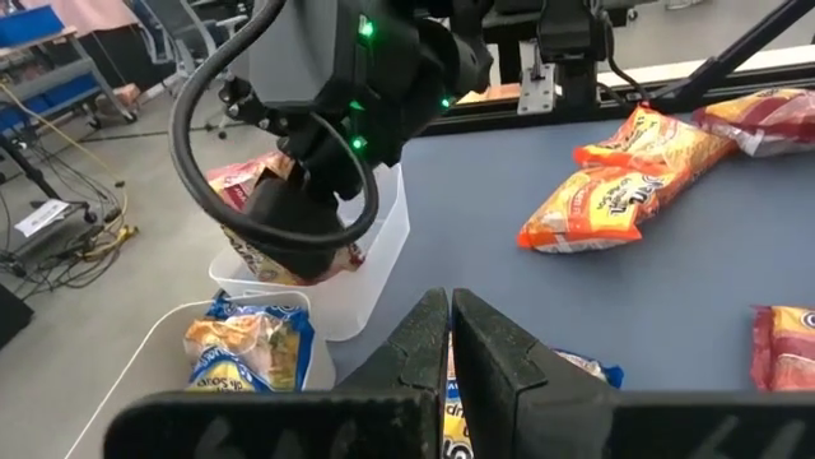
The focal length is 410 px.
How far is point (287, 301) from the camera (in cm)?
33.7
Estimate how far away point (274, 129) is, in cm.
26.0
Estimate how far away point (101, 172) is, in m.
3.356
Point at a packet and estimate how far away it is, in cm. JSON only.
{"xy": [765, 120], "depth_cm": 41.1}
